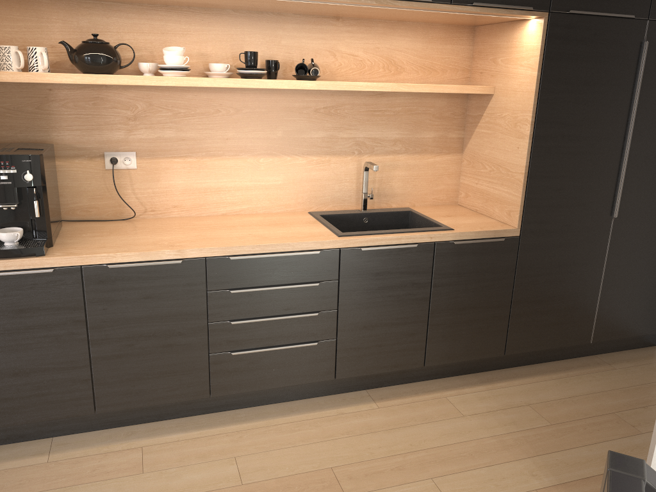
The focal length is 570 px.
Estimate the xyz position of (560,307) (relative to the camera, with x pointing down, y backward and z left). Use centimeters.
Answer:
(35, -320, -131)

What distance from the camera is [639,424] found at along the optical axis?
2.76 meters

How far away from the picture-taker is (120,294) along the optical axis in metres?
2.40

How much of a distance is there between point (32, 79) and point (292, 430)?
1900 mm

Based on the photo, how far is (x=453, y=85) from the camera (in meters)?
2.98

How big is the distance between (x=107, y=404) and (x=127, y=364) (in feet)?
0.68

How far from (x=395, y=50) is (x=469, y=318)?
150cm

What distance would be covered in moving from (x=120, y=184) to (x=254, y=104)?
2.57 feet

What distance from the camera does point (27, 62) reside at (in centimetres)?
256

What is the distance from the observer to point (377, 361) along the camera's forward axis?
2909mm

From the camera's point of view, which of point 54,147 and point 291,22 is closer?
point 54,147

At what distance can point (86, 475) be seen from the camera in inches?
90.3

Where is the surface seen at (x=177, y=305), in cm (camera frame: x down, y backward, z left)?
(26, -249, 66)

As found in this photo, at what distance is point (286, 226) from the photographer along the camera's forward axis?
2.85m

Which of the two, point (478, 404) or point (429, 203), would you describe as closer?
point (478, 404)

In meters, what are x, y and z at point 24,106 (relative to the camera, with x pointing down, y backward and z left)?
(-0.64, -2.61, 1.39)

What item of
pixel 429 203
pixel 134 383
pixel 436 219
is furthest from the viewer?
pixel 429 203

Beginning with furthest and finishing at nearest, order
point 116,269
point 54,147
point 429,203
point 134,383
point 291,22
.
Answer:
point 429,203 → point 291,22 → point 54,147 → point 134,383 → point 116,269

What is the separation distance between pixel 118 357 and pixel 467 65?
2423mm

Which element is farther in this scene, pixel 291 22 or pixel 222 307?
pixel 291 22

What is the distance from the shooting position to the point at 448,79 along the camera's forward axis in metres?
3.24

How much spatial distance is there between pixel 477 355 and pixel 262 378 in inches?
47.1

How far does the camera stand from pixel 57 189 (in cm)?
266
